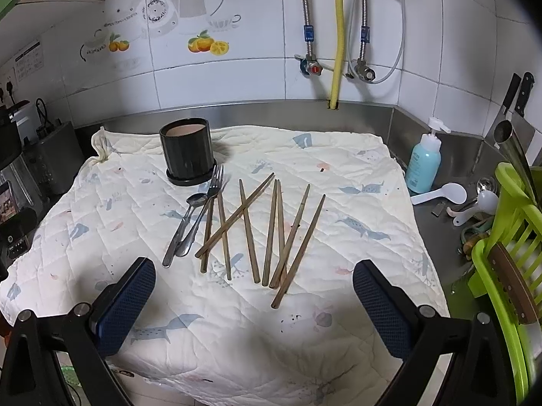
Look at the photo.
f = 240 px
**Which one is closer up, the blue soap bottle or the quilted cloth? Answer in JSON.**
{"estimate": "quilted cloth"}

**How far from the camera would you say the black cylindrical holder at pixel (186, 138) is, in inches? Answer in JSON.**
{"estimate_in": 16.5}

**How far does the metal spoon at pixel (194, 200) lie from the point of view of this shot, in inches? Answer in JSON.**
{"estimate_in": 16.9}

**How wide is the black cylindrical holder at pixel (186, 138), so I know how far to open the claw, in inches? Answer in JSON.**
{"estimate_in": 3.9}

